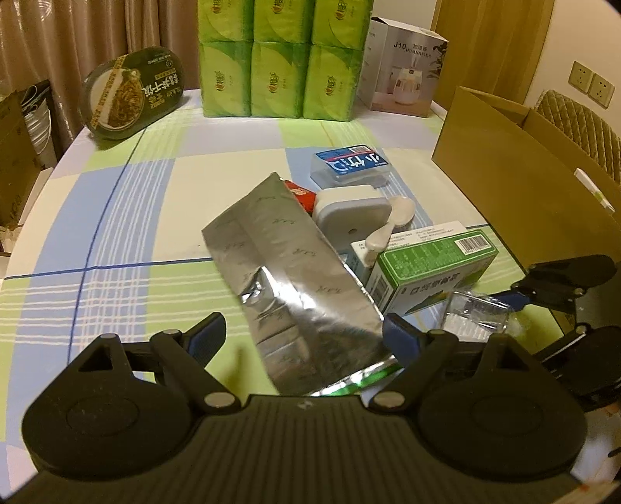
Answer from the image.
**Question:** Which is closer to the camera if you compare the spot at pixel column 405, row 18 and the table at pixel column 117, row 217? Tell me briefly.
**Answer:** That would be the table at pixel column 117, row 217.

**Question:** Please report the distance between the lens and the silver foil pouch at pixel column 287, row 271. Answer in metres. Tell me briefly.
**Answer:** It's about 0.180 meters away.

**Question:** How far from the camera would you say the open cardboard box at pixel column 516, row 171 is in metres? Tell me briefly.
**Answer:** Close to 0.254 meters.

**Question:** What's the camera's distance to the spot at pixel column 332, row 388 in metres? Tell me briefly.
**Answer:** That's 0.153 meters.

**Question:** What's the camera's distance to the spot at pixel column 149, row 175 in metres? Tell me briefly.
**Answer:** I'd estimate 0.306 meters.

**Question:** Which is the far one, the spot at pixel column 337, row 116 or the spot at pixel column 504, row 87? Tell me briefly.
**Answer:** Probably the spot at pixel column 504, row 87.

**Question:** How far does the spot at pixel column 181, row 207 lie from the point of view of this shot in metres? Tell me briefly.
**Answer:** Roughly 0.276 meters from the viewpoint.

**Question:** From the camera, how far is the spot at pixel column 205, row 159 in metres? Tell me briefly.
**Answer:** Looks like 0.336 meters.

